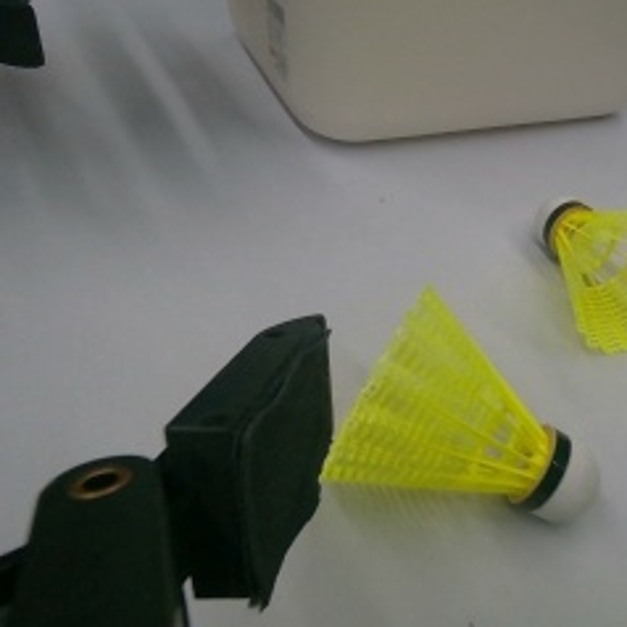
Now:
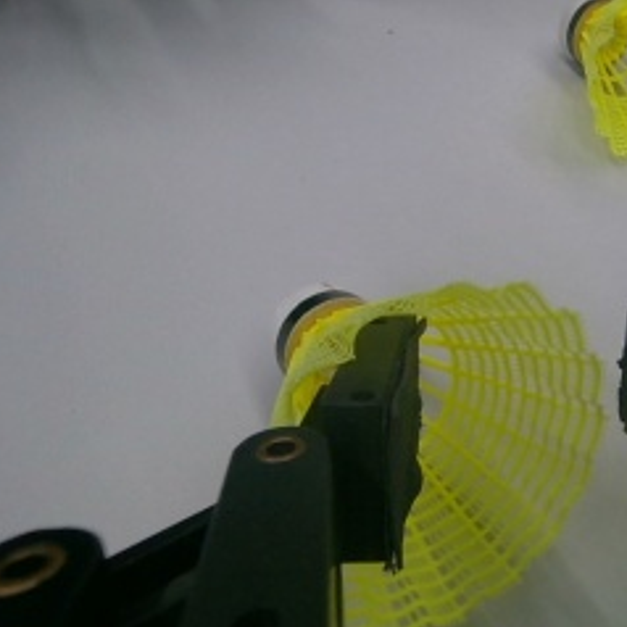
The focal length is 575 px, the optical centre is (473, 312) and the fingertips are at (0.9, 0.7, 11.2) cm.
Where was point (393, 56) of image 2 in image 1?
[387, 225]
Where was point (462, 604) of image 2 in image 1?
out of view
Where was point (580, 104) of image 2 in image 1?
[553, 288]
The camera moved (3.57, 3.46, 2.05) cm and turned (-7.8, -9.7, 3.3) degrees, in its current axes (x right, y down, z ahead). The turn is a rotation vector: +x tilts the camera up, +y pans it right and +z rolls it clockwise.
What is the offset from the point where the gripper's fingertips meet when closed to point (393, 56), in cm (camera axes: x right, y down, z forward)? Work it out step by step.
Same point in image 1: (387, 225)
Lens distortion: small
Corrected for the turn = (387, 225) rotated by (7.8, 9.7, -3.3) degrees = (477, 147)
Shift in y = 147 - 56 = 91 px
Pixels from centre = 147 - 312 = -165 px
Depth = (focal length * move down - pixels from centre * move ahead) / shift = (575 * 3.46 - (-165) * 2.05) / 91 = (1989.5 - (-338.25)) / 91 = 2327.75 / 91 = 25.6 cm
Right of the camera = (x - centre x) * depth / focal length = (393 - 473) * 25.6 / 575 = -3.6 cm
Down from the camera = (y - centre y) * depth / focal length = (56 - 312) * 25.6 / 575 = -11.4 cm
Offset = (right, down, depth) - fingertips = (-3.6, -11.4, 25.6) - (0.9, 0.7, 11.2) = (-4.5, -12.1, 14.4) cm
If I closed now, would that point be between the fingertips? no
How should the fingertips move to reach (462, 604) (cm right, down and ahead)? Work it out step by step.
Same point in image 1: out of view, so can't triangulate
Depth by eye ~ 12.1 cm
Right of the camera = (x - centre x) * depth / focal length = (462 - 473) * 12.1 / 575 = -0.2 cm
Down from the camera = (y - centre y) * depth / focal length = (604 - 312) * 12.1 / 575 = 6.1 cm
Offset = (right, down, depth) - fingertips = (-0.2, 6.1, 12.1) - (0.9, 0.7, 11.2) = (-1.1, 5.4, 0.9) cm
If I closed now, would that point be between the fingertips? no
